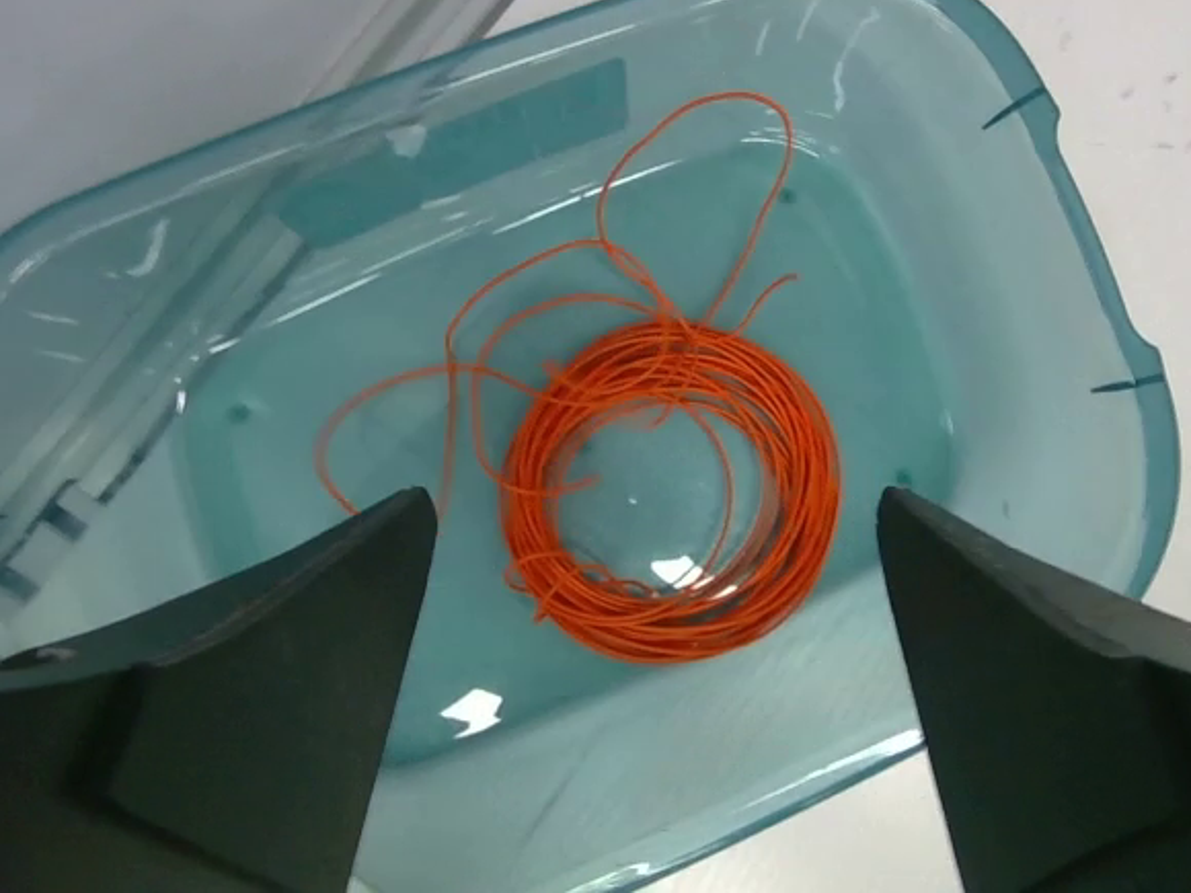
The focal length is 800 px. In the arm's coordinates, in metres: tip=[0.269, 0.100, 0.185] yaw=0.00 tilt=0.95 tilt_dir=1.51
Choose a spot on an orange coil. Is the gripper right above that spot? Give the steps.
Orange coil: at (654, 368)
Spot straight below the gripper: (591, 490)
Error right in the image ≈ 0.025 m
Error up in the image ≈ 0.050 m
Image right, in the arm's axes = (cos(yaw), sin(yaw)) = (cos(0.00), sin(0.00)) = (1.000, 0.000)
Image up, in the arm's axes = (-sin(yaw), cos(yaw)) = (0.000, 1.000)
Move = error right * image right + error up * image up = 0.025 * (1.000, 0.000) + 0.050 * (0.000, 1.000) = (0.025, 0.050) m
New position = tip + move = (0.269, 0.100) + (0.025, 0.050) = (0.294, 0.150) m
Length of the move = sqrt(0.025^2 + 0.050^2) = 0.056 m
Lined up (within 0.02 m)? 0.056 >= 0.02, so no
